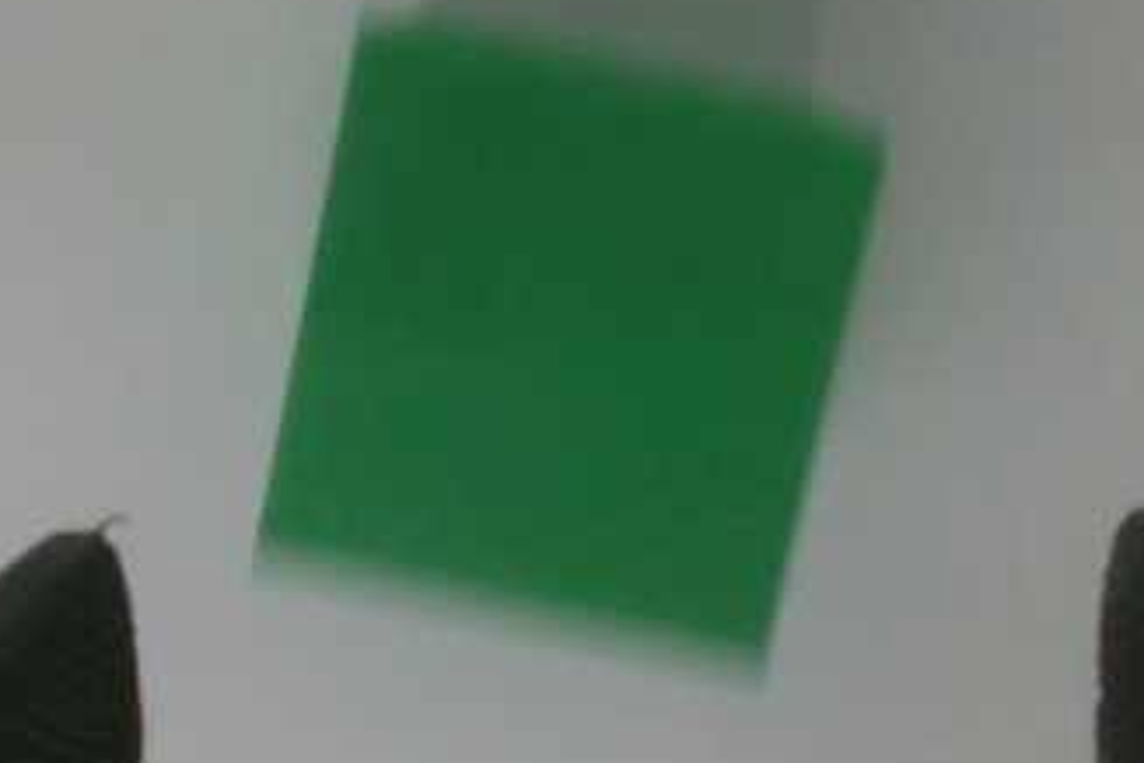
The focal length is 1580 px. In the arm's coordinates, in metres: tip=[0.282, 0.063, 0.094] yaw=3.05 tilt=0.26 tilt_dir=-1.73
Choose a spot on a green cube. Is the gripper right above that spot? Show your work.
Green cube: pixel (596, 225)
Going straight down, the gripper lands at: (609, 512)
Gap right in the image ≈ 0.000 m
Gap up in the image ≈ 0.027 m
Image right, in the arm's axes = (cos(yaw), sin(yaw)) = (cos(3.05), sin(3.05)) = (-0.996, 0.091)
Image up, in the arm's axes = (-sin(yaw), cos(yaw)) = (-0.091, -0.996)
Move = gap right · image right + gap up · image up = 0.000 · (-0.996, 0.091) + 0.027 · (-0.091, -0.996) = (-0.002, -0.027) m
Target = tip + move = (0.282, 0.063) + (-0.002, -0.027) = (0.280, 0.036) m
Distance to move = √((-0.002)² + (-0.027)²) = 0.027 m
Lined up (within 0.02 m)? 0.027 ≥ 0.02, so no
